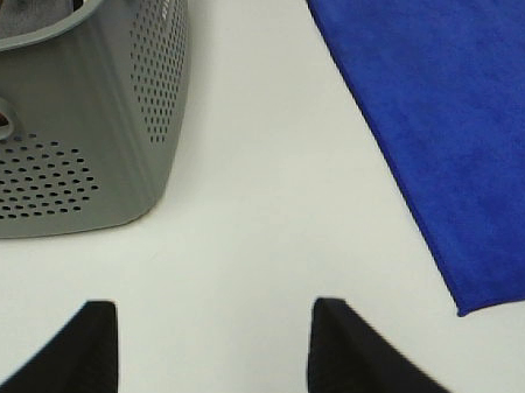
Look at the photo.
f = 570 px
Q1. How far must I push the gripper forward so the fingertips line up with the laundry basket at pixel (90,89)?
A1. 0.257 metres.

Q2. Give the two-axis move, ignoring depth, that centers the gripper on the laundry basket.
A2. 0.071 metres to the left and 0.003 metres up.

